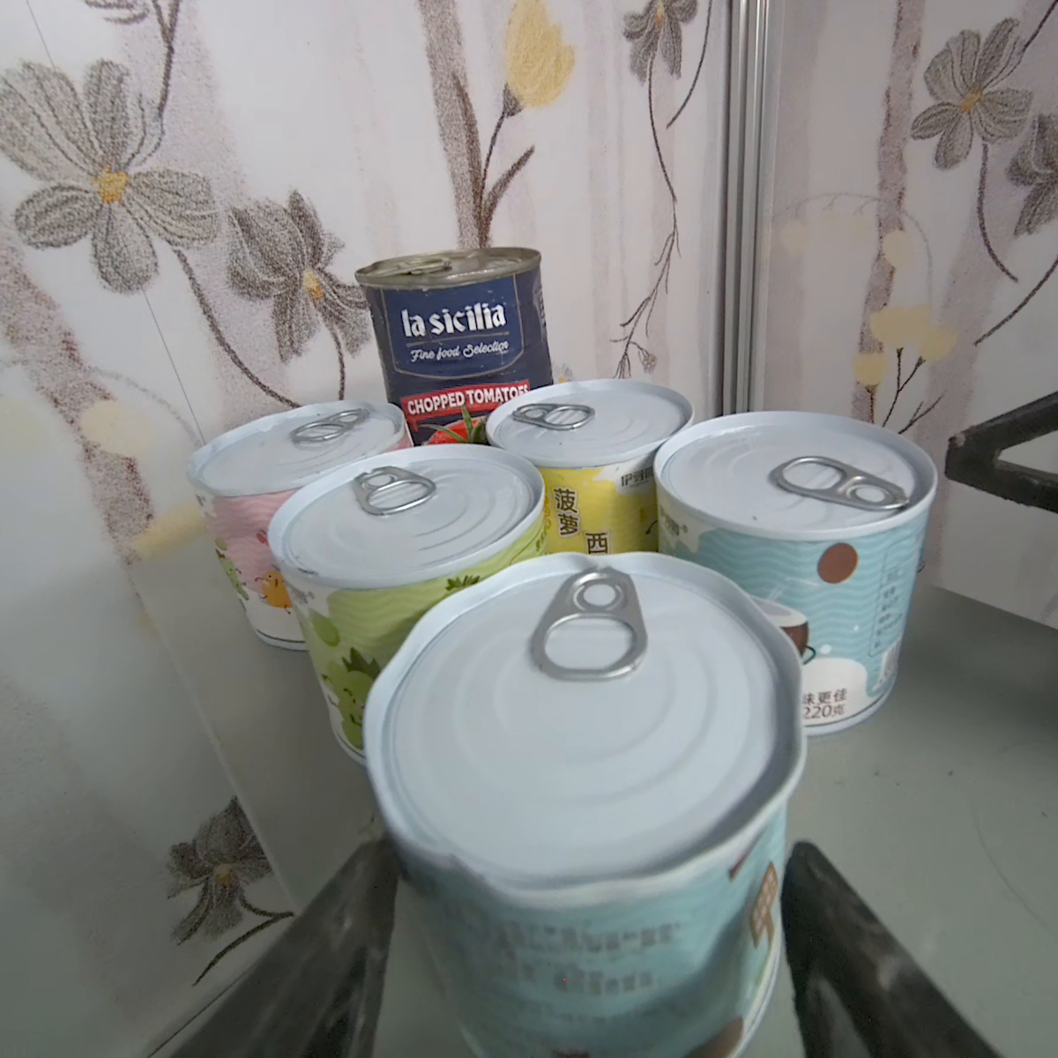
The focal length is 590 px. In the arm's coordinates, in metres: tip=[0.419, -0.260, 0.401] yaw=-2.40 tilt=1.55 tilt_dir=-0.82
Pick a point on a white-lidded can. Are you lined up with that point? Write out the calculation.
White-lidded can: pixel (585, 740)
Where the gripper would land if it went straight down: (579, 862)
Gap right in the picture: about 0.003 m
Gap up in the picture: about 0.004 m
Picture right, in the arm's axes = (cos(yaw), sin(yaw)) = (cos(-2.40), sin(-2.40)) = (-0.737, -0.675)
Picture up, in the arm's axes = (-sin(yaw), cos(yaw)) = (0.675, -0.737)
Move = gap right * picture right + gap up * picture up = 0.003 * (-0.737, -0.675) + 0.004 * (0.675, -0.737) = (0.000, -0.005) m
Goal = tip + move = (0.419, -0.260) + (0.000, -0.005) = (0.419, -0.265) m
Length of the move = sqrt(0.000^2 + (-0.005)^2) = 0.005 m
Lined up (within 0.02 m)? 0.005 < 0.02, so yes
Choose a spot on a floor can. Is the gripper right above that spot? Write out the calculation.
Floor can: pixel (409, 523)
Where the gripper would land if it went straight down: (579, 862)
Gap right in the picture: about -0.045 m
Gap up in the picture: about 0.082 m
Picture right, in the arm's axes = (cos(yaw), sin(yaw)) = (cos(-2.40), sin(-2.40)) = (-0.737, -0.675)
Picture up, in the arm's axes = (-sin(yaw), cos(yaw)) = (0.675, -0.737)
Move = gap right * picture right + gap up * picture up = -0.045 * (-0.737, -0.675) + 0.082 * (0.675, -0.737) = (0.089, -0.030) m
Goal = tip + move = (0.419, -0.260) + (0.089, -0.030) = (0.508, -0.290) m
Length of the move = sqrt(0.089^2 + (-0.030)^2) = 0.094 m
Lined up (within 0.02 m)? 0.094 >= 0.02, so no
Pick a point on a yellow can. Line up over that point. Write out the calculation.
Yellow can: pixel (592, 431)
Where the gripper would land if it went straight down: (579, 862)
Gap right in the picture: about 0.007 m
Gap up in the picture: about 0.136 m
Picture right, in the arm's axes = (cos(yaw), sin(yaw)) = (cos(-2.40), sin(-2.40)) = (-0.737, -0.675)
Picture up, in the arm's axes = (-sin(yaw), cos(yaw)) = (0.675, -0.737)
Move = gap right * picture right + gap up * picture up = 0.007 * (-0.737, -0.675) + 0.136 * (0.675, -0.737) = (0.087, -0.105) m
Goal = tip + move = (0.419, -0.260) + (0.087, -0.105) = (0.506, -0.365) m
Length of the move = sqrt(0.087^2 + (-0.105)^2) = 0.136 m
Lined up before the move (within 0.02 m)? 0.136 >= 0.02, so no
